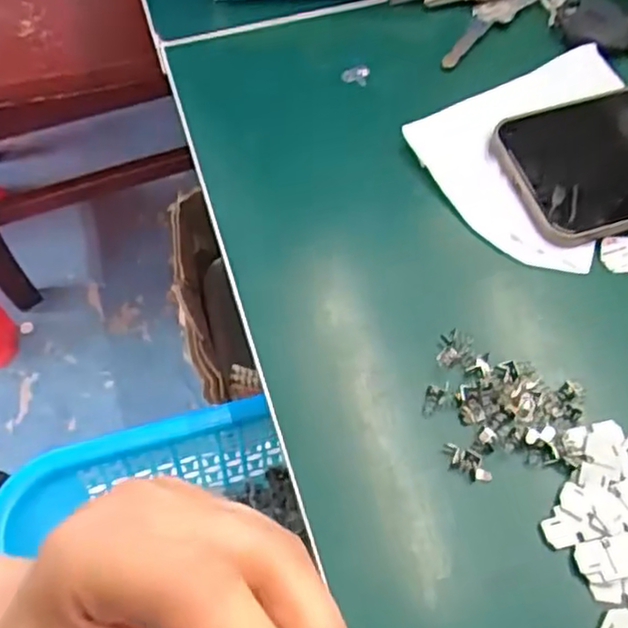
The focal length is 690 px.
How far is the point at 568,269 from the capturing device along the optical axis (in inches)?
13.15

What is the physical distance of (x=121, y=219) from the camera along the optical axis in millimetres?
1234

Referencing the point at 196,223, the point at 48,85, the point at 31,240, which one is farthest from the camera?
the point at 31,240

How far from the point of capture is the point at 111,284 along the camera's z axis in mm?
1157

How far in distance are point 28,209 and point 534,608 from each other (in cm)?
89.1

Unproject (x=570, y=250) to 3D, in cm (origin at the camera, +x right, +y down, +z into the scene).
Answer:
(12.4, -3.0, 33.6)

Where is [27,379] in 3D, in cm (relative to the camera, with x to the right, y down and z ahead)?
(-44.7, 10.3, 107.6)

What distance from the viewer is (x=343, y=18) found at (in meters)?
0.419

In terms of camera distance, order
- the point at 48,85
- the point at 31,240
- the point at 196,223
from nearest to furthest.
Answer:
the point at 48,85 → the point at 196,223 → the point at 31,240

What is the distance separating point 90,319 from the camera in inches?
44.31

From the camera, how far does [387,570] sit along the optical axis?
270mm

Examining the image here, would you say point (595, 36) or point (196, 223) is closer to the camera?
point (595, 36)

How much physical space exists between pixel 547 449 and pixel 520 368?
0.038m

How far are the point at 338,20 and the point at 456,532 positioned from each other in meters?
0.302

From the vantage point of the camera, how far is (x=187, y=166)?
98.9 centimetres

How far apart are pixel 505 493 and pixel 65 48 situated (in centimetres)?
74.9

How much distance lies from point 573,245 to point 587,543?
0.142 m

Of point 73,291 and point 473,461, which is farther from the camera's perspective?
point 73,291

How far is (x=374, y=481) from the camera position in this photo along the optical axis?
0.283 meters

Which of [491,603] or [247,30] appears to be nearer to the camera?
[491,603]

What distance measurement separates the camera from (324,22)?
1.378 feet

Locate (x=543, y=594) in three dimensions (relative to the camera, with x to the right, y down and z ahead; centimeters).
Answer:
(8.9, 10.8, 26.1)

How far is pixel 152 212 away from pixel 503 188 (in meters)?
0.958
